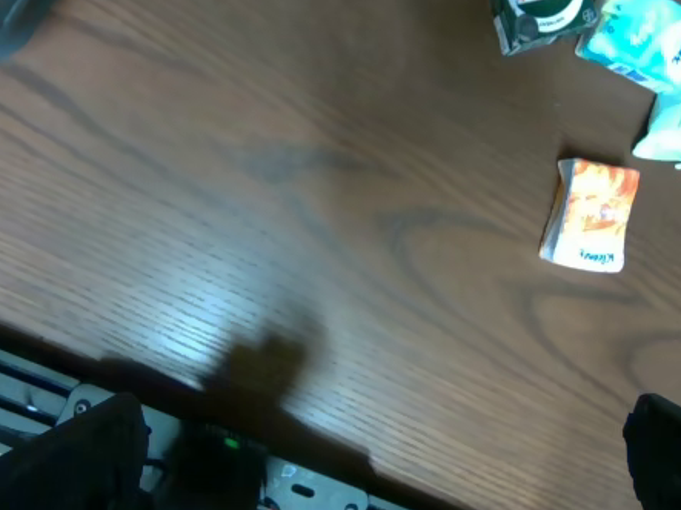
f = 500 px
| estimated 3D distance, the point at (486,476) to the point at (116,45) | 39.3 centimetres. |
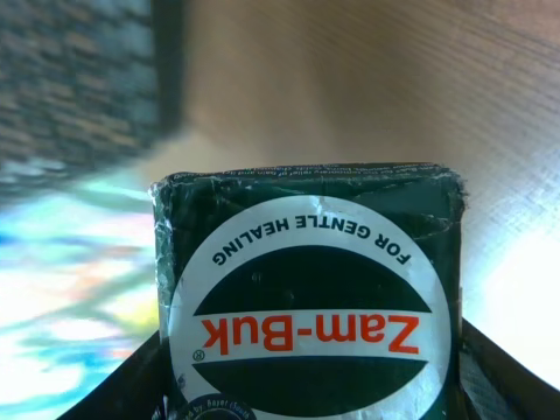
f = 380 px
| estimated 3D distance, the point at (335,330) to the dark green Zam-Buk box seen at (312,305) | 0.6 centimetres. |
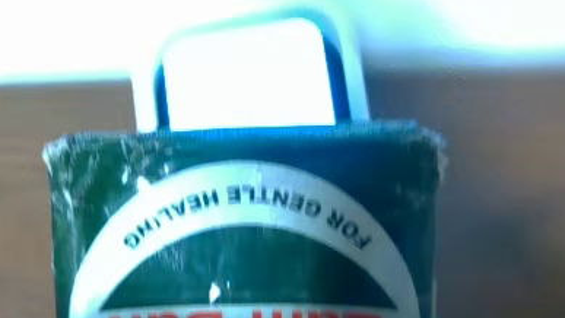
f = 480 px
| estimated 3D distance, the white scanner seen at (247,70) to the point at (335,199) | 13.5 centimetres. |
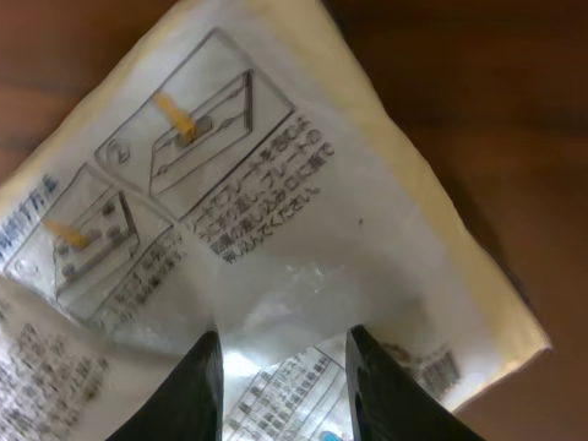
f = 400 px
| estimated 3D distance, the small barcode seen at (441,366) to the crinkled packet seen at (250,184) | 7.2 centimetres. |
